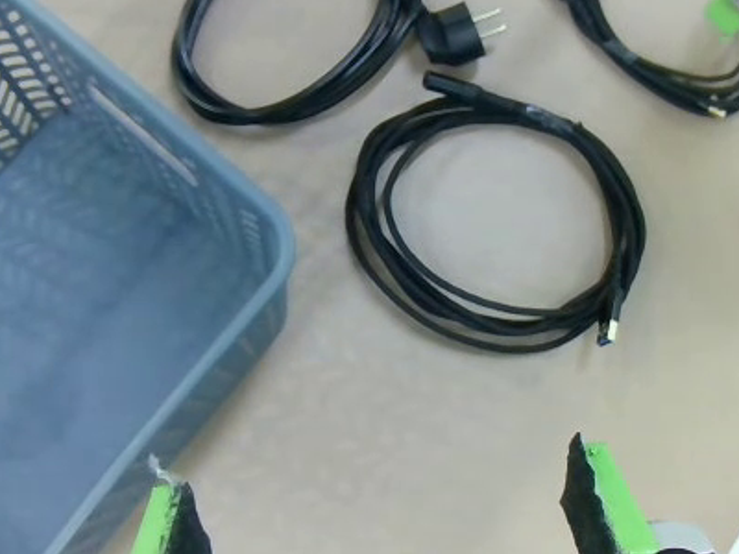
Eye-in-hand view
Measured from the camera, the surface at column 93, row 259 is 14.6 inches away.
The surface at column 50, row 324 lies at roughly 14.2 inches from the camera.
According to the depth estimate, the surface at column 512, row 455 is 14.1 inches from the camera.
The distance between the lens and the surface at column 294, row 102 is 14.9 inches.
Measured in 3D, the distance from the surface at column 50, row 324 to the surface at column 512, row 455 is 10.8 inches.
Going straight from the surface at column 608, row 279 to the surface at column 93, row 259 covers 11.8 inches.
